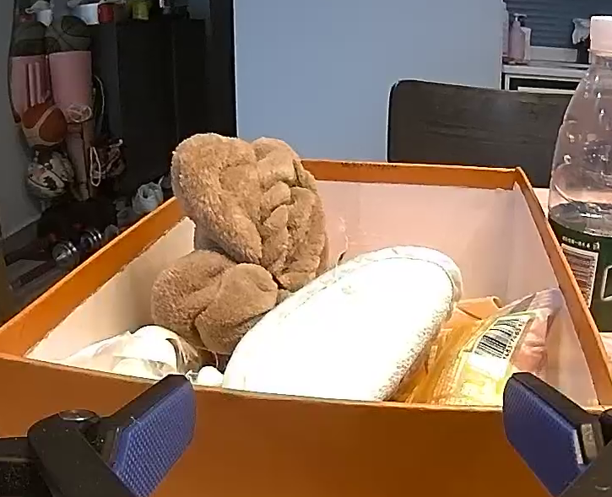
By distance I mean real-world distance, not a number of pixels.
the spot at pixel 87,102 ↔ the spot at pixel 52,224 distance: 0.605 m
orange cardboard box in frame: yep
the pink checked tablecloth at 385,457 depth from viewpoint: no pink checked tablecloth visible
